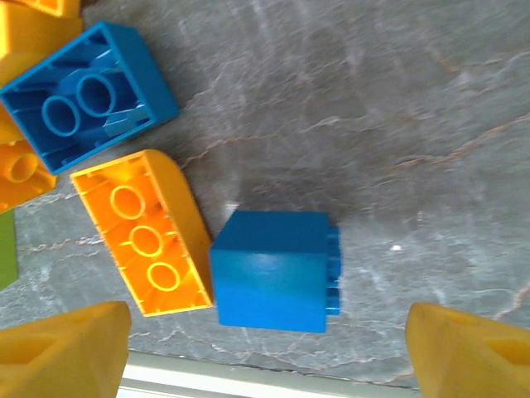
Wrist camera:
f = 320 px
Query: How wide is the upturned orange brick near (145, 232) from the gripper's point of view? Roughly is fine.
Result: roughly 4 cm
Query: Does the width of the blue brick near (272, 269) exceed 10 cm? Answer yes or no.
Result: no
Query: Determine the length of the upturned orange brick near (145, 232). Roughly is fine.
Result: 6 cm end to end.
